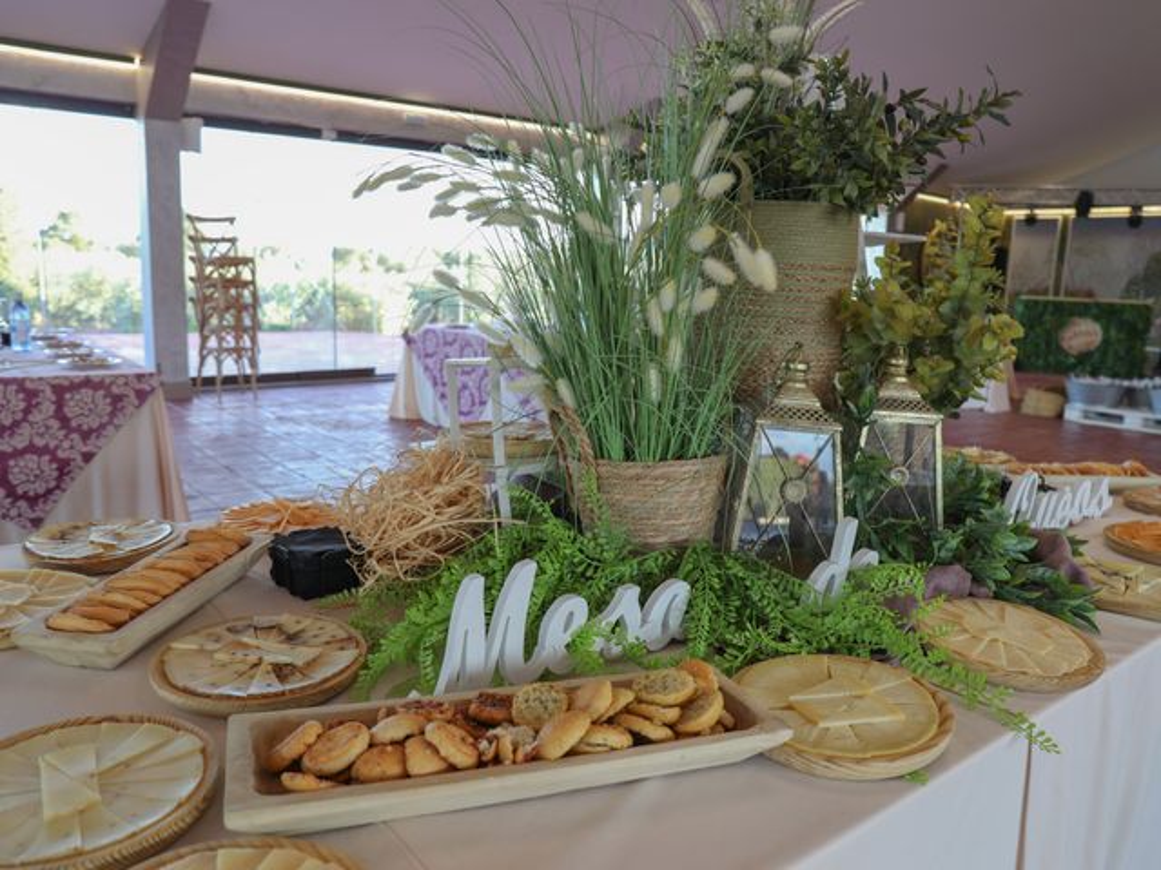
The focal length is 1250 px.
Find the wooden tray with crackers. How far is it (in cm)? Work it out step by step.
Position in the image: (481, 749)
Opposite edges: (225, 787), (780, 722)
Apparent span = sqrt((780 - 225)^2 + (787 - 722)^2) = 559 px
Real span ≈ 47.5 cm
Depth = focal length * real span / apparent span = 1250 * 47.5 / 559 = 106.2 cm
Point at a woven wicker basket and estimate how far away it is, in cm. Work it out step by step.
Position in the image: (797, 294)
Opposite edges: (760, 410), (806, 203)
Apparent span = sqrt((806 - 760)^2 + (410 - 203)^2) = 212 px
Real span ≈ 26.5 cm
Depth = focal length * real span / apparent span = 1250 * 26.5 / 212 = 156.2 cm
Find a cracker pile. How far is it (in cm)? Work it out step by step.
Position in the image: (501, 729)
Opposite edges: (265, 765), (722, 696)
Apparent span = sqrt((722 - 265)^2 + (765 - 696)^2) = 462 px
Real span ≈ 39.9 cm
Depth = focal length * real span / apparent span = 1250 * 39.9 / 462 = 108.0 cm
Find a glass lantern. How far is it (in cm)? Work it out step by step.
Position in the image: (790, 481)
Opposite edges: (782, 568), (802, 363)
Apparent span = sqrt((802 - 782)^2 + (568 - 363)^2) = 206 px
Real span ≈ 24.3 cm
Depth = focal length * real span / apparent span = 1250 * 24.3 / 206 = 147.5 cm
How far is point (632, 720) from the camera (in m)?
1.112
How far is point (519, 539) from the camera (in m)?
1.399
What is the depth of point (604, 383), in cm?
136.4
